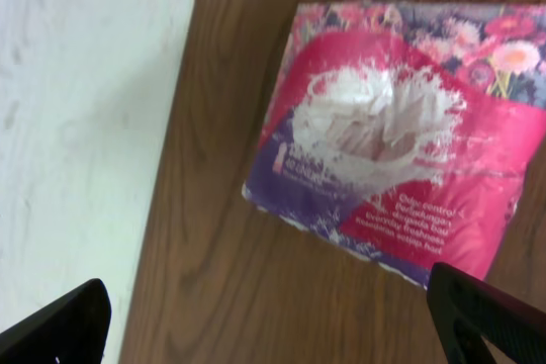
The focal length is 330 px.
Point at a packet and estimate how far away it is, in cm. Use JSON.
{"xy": [420, 85], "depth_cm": 14.0}
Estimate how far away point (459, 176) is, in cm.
13.3
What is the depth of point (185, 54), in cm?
32.0
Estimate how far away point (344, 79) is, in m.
0.159
